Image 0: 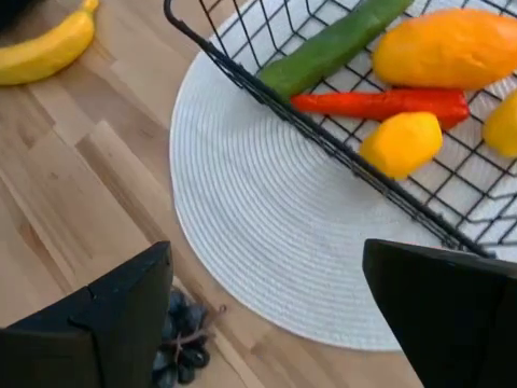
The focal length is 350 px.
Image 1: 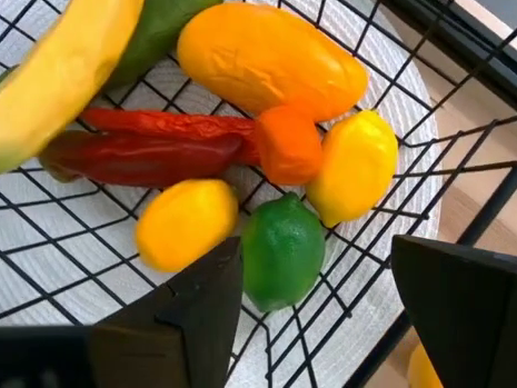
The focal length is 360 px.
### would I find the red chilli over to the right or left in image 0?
Right

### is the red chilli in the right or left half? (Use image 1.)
Left

